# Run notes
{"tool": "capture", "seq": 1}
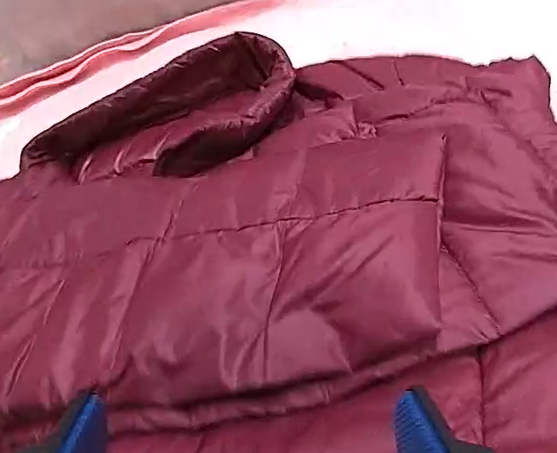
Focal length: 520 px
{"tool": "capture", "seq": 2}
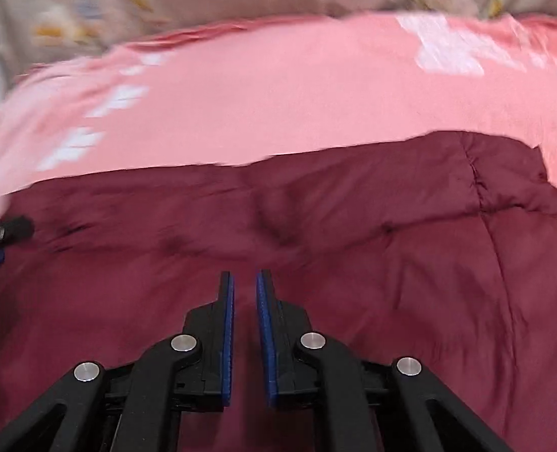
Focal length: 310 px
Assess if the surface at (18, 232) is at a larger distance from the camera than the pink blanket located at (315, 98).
no
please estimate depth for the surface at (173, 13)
51.8 centimeters
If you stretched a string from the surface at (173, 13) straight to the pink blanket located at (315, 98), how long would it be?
46.9 centimeters
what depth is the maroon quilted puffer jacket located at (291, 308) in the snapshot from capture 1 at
18.3 centimeters
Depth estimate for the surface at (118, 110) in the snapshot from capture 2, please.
35.2 centimeters
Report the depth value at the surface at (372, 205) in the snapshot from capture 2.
17.3 centimeters
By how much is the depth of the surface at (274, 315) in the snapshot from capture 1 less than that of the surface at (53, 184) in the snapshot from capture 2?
5.9 centimeters
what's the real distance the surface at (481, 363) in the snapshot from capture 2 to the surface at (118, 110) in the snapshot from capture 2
44.1 centimeters
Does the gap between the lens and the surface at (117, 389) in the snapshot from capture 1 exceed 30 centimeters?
no
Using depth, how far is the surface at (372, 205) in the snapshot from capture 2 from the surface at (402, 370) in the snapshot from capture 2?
11.7 centimeters
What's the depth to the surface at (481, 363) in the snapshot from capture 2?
10.6 centimeters
